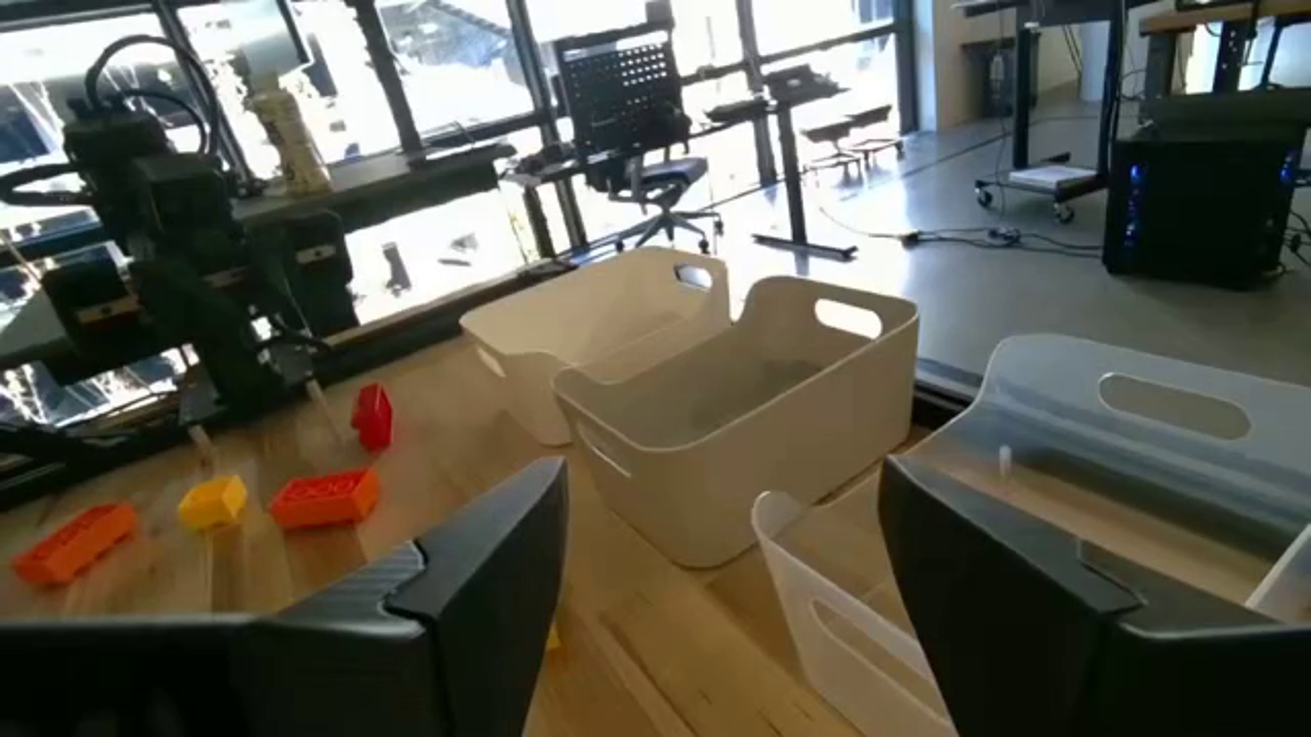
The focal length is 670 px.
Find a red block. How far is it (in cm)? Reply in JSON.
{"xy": [371, 420], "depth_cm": 53.4}
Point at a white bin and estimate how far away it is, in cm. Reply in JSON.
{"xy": [636, 297], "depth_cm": 62.7}
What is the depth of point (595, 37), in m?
2.310
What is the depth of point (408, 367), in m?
0.702
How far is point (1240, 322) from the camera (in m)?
2.028
